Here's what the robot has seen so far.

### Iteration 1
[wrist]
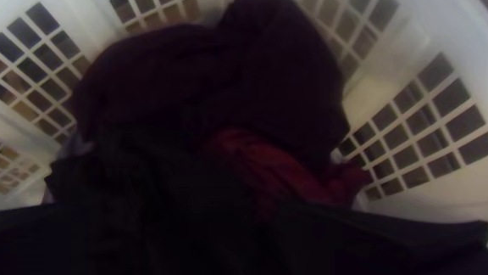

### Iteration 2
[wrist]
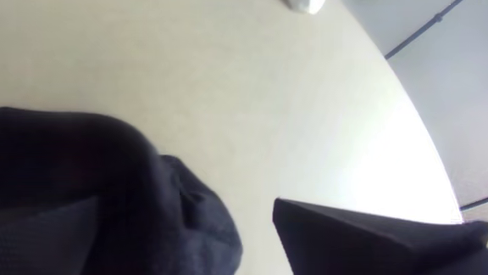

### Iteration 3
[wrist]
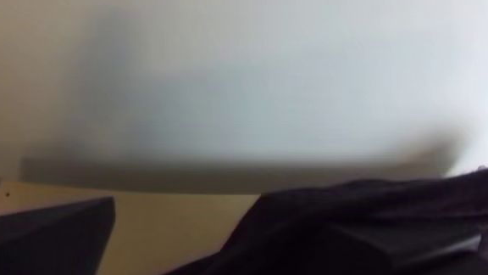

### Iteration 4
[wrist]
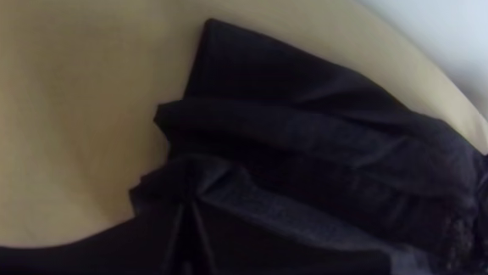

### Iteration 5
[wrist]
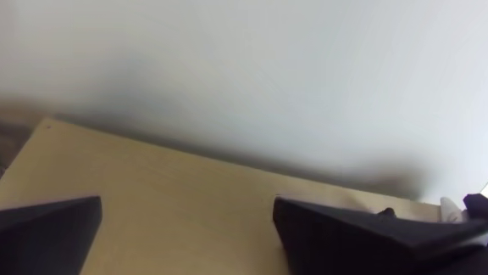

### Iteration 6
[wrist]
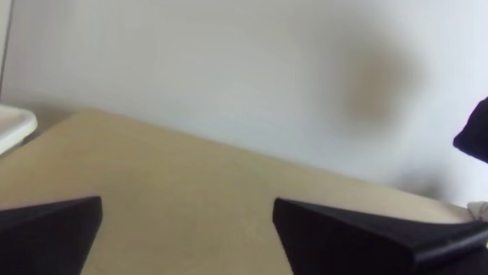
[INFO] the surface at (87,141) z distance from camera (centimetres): 41
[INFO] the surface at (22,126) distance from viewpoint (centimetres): 33
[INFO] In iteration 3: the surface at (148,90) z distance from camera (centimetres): 43
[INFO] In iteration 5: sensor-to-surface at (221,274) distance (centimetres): 40
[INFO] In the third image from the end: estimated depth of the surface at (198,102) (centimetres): 22
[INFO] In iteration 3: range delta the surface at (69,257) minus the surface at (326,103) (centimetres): -44
